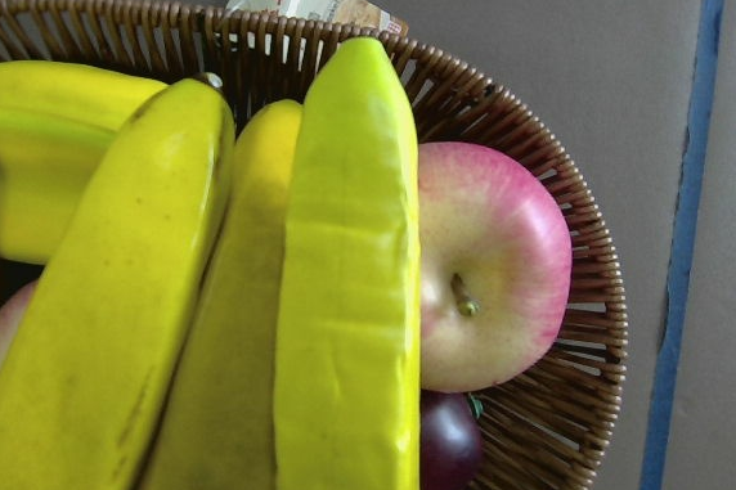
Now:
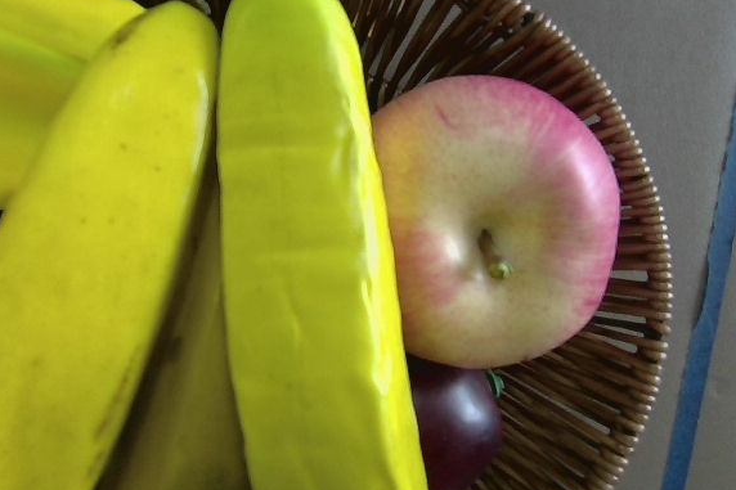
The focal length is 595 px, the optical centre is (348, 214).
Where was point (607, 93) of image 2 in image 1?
[561, 150]
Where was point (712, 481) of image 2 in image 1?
out of view
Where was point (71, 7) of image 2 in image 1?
[104, 94]
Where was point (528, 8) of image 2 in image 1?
[489, 81]
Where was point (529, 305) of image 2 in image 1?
[495, 337]
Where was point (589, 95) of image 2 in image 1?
[546, 153]
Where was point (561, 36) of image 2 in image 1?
[519, 104]
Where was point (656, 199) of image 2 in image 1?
[609, 241]
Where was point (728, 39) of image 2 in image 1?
[674, 94]
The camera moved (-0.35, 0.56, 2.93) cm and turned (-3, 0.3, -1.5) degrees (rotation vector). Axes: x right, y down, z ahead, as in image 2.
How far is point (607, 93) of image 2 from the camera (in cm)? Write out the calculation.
Match in image 1: (561, 150)
Lens distortion: small
Corrected for the turn = (561, 150) rotated by (3, -0.3, 1.5) degrees = (561, 124)
Shift in x = 561 - 607 = -46 px
Pixels from centre = 561 - 348 = 213 px
Depth = (focal length * move right - pixels from centre * move ahead) / shift = (595 * (-0.35) - 213 * 2.93) / (-46) = (-208.25 - 624.09) / (-46) = -832.34 / (-46) = 18.1 cm
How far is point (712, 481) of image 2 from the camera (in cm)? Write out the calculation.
Match in image 1: out of view, so can't triangulate
Depth by eye ≈ 24.3 cm
